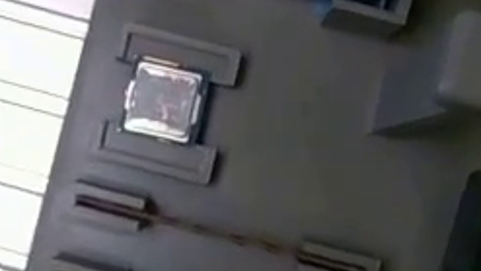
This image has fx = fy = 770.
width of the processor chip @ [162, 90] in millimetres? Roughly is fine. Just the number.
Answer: 35
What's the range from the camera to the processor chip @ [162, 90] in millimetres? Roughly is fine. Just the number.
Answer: 355
